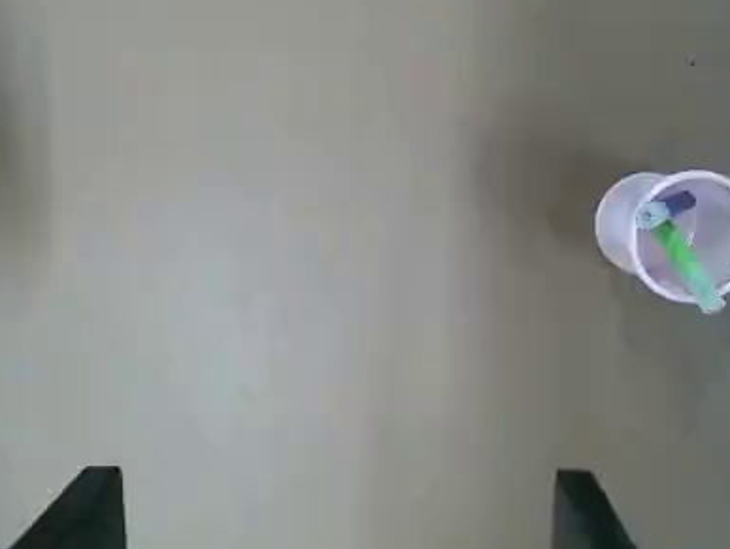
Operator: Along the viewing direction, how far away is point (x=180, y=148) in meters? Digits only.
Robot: 0.585
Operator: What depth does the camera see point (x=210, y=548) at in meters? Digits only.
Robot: 0.643
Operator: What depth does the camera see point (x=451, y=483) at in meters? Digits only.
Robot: 0.628
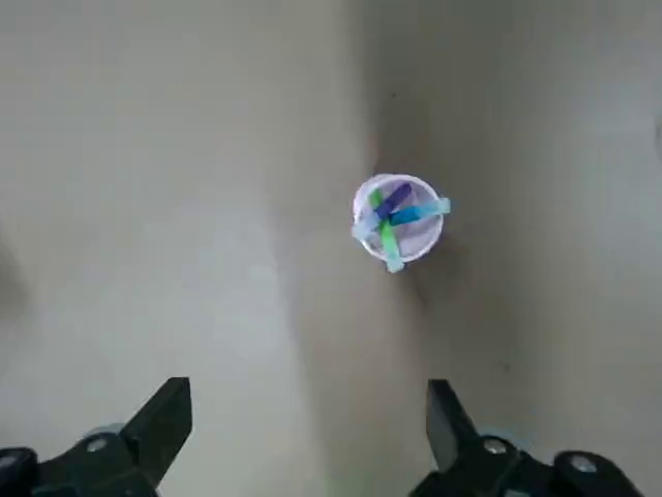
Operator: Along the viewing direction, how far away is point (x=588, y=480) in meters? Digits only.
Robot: 0.084
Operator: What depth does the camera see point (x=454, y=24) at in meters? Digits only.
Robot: 0.450
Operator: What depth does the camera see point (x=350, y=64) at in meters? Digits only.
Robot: 0.461
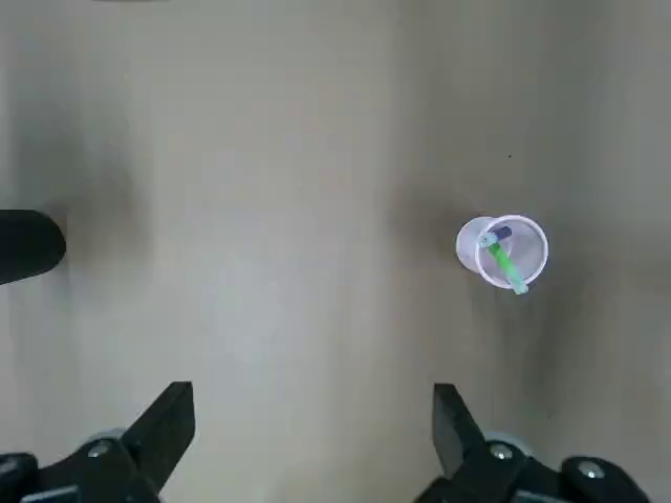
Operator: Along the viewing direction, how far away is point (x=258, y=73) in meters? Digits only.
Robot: 0.562
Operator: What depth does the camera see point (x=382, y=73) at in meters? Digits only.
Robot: 0.562
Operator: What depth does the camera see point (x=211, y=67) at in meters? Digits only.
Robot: 0.562
